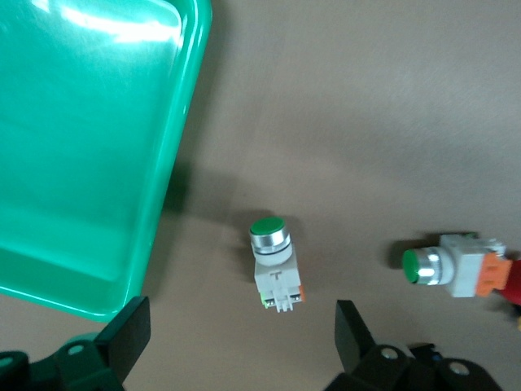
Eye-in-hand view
Question: Would shifting the gripper slightly rightward, as seen by the camera, bring it nearer to the green cap at pixel (409, 261)?
1) yes
2) no
Answer: 1

Question: Suppose a robot drags the green tray at pixel (98, 73) a little to the left. Relative to the image, is that toward the centre or away from the centre?
1) away from the centre
2) toward the centre
Answer: 1

